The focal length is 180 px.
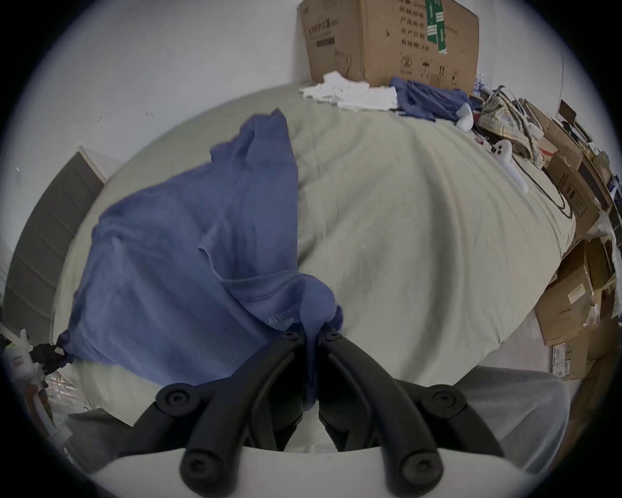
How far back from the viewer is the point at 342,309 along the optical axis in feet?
0.43

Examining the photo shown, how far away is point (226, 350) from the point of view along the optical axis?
0.12 metres

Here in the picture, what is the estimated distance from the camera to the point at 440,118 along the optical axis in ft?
1.05

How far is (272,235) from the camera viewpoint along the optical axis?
0.17 metres

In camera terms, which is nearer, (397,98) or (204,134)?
(397,98)

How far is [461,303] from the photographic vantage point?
0.12 meters

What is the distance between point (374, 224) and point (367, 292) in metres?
0.07

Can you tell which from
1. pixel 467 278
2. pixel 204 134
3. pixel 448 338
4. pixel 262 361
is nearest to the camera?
pixel 262 361

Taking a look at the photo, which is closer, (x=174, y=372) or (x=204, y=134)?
(x=174, y=372)

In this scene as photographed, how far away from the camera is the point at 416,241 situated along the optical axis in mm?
154

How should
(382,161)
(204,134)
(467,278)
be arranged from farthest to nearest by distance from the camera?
(204,134) > (382,161) > (467,278)

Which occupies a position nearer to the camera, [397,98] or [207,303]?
[207,303]

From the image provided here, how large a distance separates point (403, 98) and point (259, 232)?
482 mm

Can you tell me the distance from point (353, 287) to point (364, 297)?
0.01m

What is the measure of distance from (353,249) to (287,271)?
0.198 ft

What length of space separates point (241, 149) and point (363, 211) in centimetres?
22.9

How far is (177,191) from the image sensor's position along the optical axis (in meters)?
0.24

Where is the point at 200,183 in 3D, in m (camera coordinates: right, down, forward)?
(-0.174, -0.105, 0.246)

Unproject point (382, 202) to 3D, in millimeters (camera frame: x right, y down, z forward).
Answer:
(77, -51, 183)

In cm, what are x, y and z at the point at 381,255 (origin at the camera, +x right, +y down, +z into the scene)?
(6.1, 0.5, 15.1)

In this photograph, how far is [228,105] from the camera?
62.3cm

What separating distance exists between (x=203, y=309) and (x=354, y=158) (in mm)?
256

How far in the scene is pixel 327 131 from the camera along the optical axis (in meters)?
0.29
